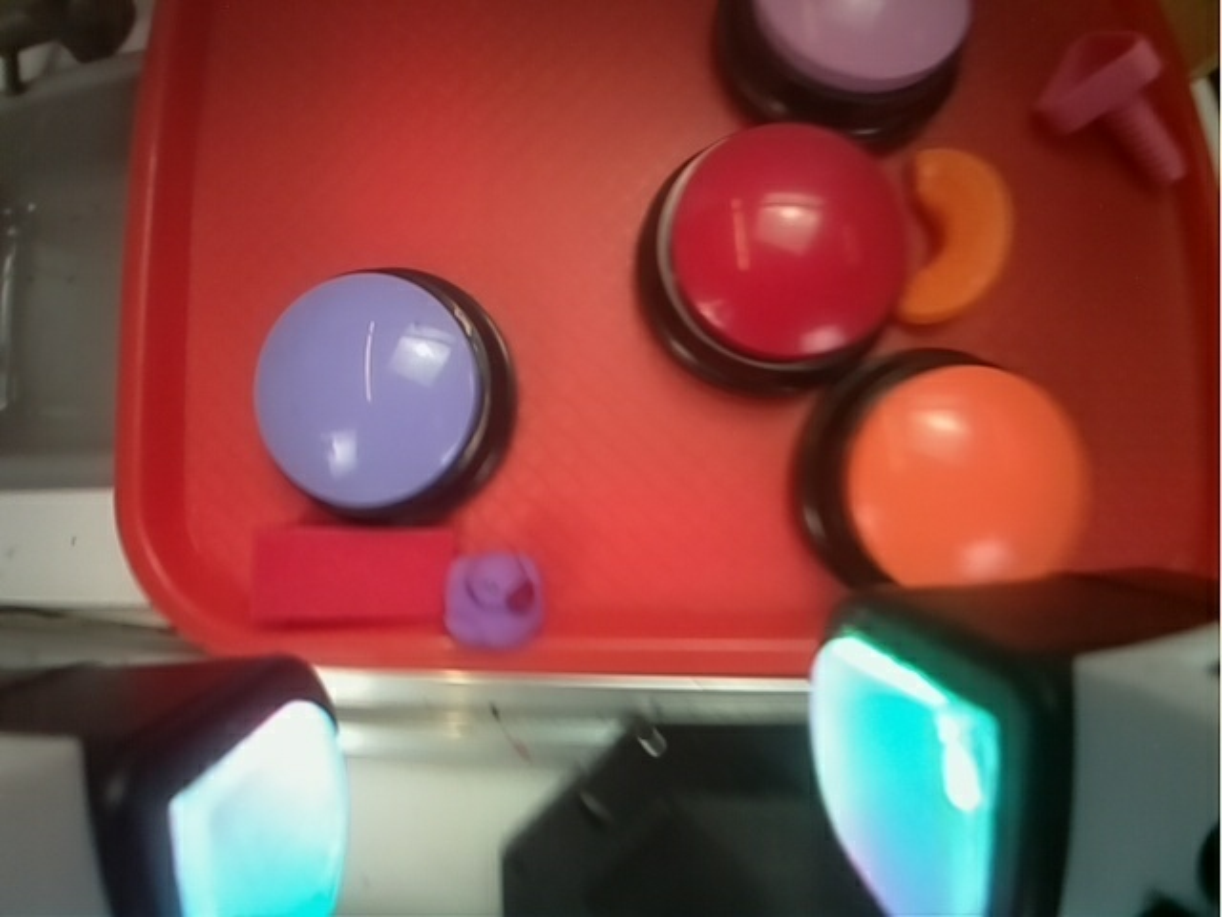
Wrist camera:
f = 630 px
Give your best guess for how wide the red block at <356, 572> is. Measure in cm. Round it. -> about 3 cm
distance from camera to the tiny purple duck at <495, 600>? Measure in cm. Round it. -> about 19 cm
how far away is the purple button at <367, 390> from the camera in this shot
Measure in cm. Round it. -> about 18 cm
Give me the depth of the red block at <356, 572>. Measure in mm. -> about 194 mm
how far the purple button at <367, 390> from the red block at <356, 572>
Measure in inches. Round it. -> about 2 in
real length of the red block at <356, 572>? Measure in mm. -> about 60 mm
